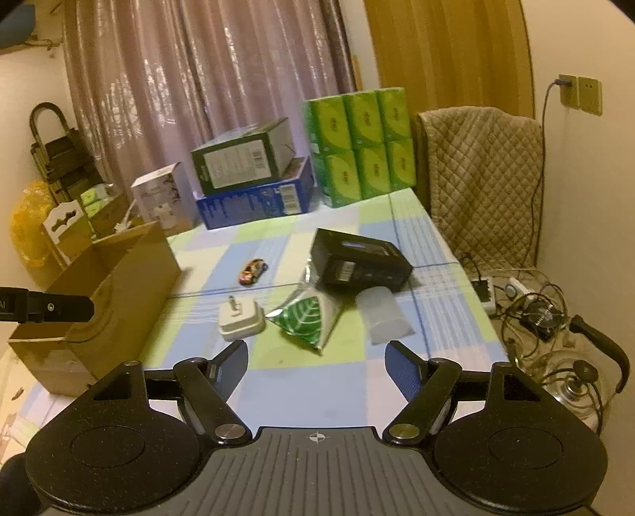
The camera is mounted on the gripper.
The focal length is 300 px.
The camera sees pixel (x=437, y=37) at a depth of 56.2 centimetres.
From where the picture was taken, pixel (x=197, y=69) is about 127.1 centimetres away.
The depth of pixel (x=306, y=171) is 74.8 centimetres.
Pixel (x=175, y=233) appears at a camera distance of 78.0 centimetres.
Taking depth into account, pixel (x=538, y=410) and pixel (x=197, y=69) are 184.7 centimetres apart.
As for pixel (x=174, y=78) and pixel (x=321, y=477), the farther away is pixel (x=174, y=78).
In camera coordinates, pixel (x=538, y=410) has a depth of 5.4 centimetres.
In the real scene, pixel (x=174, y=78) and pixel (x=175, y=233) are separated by 123.9 centimetres, point to point.
